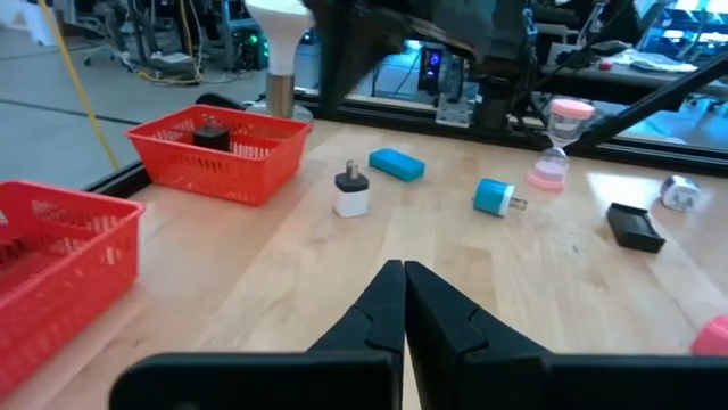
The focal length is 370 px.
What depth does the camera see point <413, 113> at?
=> Looks like 0.607 m.
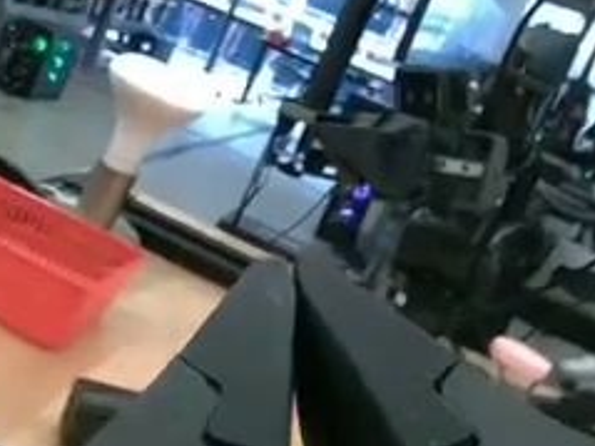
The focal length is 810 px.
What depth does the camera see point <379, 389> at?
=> Looks like 0.073 m.
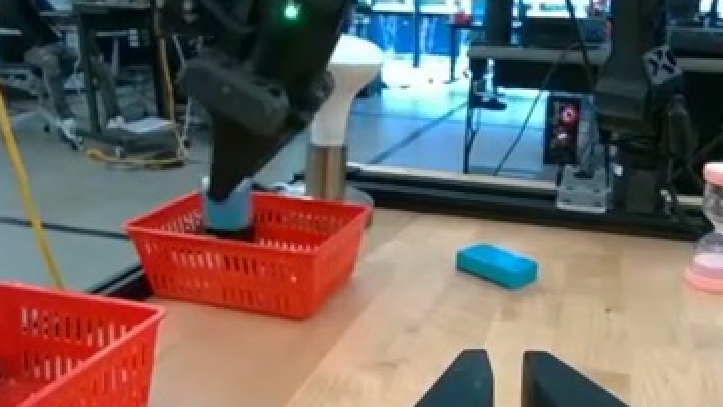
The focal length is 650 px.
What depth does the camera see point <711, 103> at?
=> Looks like 0.987 m.
